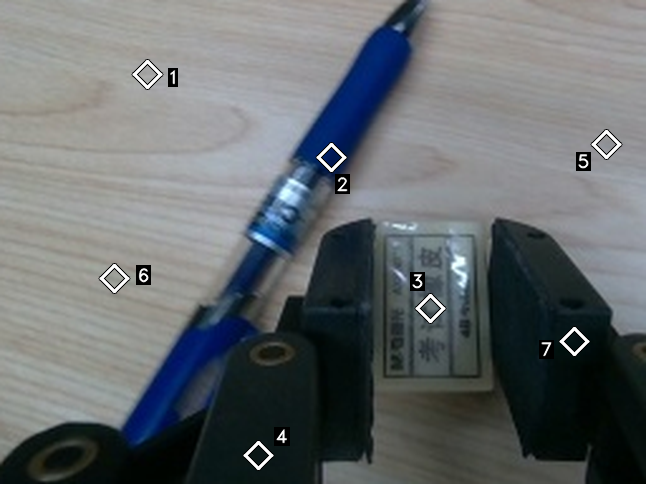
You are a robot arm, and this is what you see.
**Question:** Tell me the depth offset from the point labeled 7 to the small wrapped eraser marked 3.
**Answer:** By about 2.3 cm.

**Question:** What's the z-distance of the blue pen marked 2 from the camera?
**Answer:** Roughly 12.2 cm.

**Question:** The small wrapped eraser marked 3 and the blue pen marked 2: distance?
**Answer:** Estimated: 4.5 cm.

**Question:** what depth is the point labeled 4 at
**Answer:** Somewhere near 5.6 cm.

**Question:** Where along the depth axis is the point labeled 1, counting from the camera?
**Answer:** Close to 15.0 cm.

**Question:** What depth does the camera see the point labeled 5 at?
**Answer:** I'd say 11.8 cm.

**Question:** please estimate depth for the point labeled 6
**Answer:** About 13.2 cm.

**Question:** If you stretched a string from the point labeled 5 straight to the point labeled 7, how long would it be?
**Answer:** Straight line: 6.7 cm.

